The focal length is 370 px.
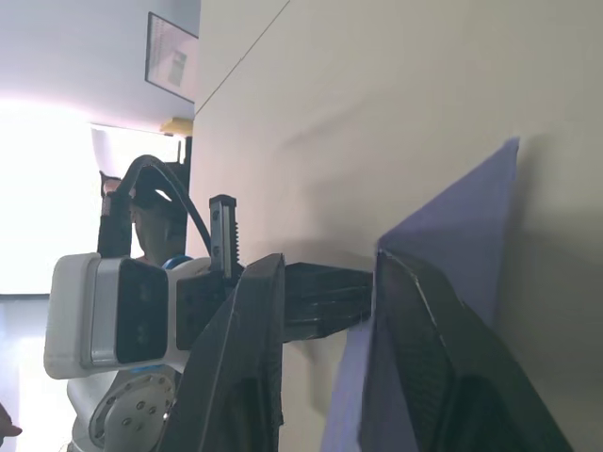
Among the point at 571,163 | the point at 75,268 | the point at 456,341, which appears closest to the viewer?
the point at 456,341

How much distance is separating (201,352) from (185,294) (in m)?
0.109

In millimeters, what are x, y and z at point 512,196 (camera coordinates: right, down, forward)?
(58, -7, 101)

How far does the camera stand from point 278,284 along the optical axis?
8.1cm

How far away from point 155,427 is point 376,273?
23.0cm

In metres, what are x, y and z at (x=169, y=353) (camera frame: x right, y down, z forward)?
(-0.056, 0.056, 0.157)

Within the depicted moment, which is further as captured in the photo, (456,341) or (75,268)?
(75,268)

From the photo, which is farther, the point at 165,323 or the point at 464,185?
the point at 165,323

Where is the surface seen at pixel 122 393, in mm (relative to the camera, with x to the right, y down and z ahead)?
(-114, 109, 234)

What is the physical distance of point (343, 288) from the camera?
14.3 cm

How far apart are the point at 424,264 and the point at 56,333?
11.8cm

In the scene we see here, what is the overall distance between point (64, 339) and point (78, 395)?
0.488 feet

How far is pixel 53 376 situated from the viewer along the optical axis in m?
0.118

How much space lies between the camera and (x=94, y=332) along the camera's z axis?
12.3 cm

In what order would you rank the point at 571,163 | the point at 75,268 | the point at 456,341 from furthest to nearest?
the point at 75,268 > the point at 571,163 > the point at 456,341

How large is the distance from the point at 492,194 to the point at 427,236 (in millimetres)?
19

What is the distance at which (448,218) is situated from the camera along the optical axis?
9.7 cm

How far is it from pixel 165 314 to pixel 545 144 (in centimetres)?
15.0

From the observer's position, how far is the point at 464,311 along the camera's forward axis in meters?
0.068

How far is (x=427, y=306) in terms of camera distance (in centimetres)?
6.8

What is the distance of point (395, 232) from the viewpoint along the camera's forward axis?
0.346ft

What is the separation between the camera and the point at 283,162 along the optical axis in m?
0.258
